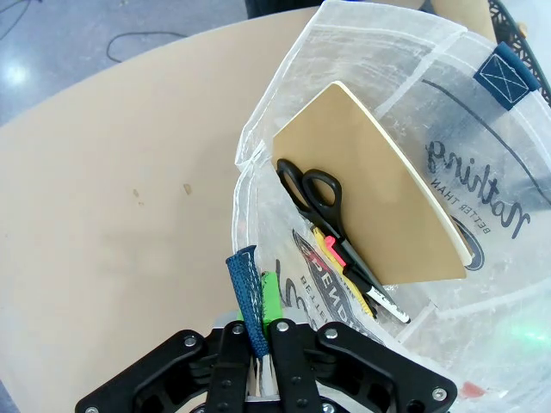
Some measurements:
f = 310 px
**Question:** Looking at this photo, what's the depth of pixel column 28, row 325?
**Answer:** 276 millimeters

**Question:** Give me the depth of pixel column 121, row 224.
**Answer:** 315 millimeters

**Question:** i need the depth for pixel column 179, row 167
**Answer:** 334 millimeters

